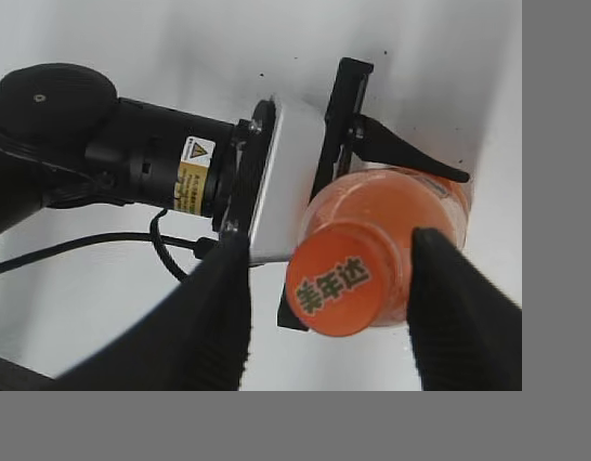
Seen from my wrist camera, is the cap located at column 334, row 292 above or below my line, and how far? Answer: down 0.017 m
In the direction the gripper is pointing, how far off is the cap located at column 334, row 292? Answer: 0.014 m
